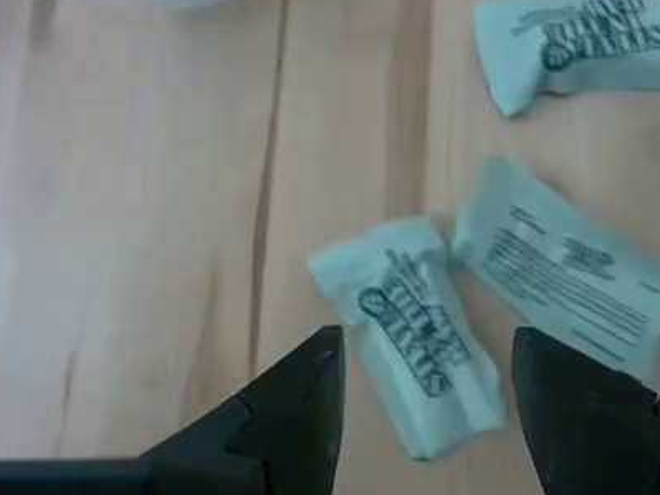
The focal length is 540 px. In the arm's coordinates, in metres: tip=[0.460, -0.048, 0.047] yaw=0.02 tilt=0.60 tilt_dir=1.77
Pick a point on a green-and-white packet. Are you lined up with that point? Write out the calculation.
Green-and-white packet: pixel (379, 273)
Going straight down, the gripper lands at: (434, 357)
Offset right in the picture ≈ -0.014 m
Offset up in the picture ≈ 0.021 m
Picture right, in the arm's axes = (cos(yaw), sin(yaw)) = (cos(0.02), sin(0.02)) = (1.000, 0.020)
Picture up, in the arm's axes = (-sin(yaw), cos(yaw)) = (-0.020, 1.000)
Move = offset right × picture right + offset up × picture up = -0.014 × (1.000, 0.020) + 0.021 × (-0.020, 1.000) = (-0.014, 0.021) m
New position = tip + move = (0.460, -0.048) + (-0.014, 0.021) = (0.446, -0.027) m
Distance to move = √((-0.014)² + 0.021²) = 0.025 m
Lined up (within 0.02 m)? 0.025 ≥ 0.02, so no
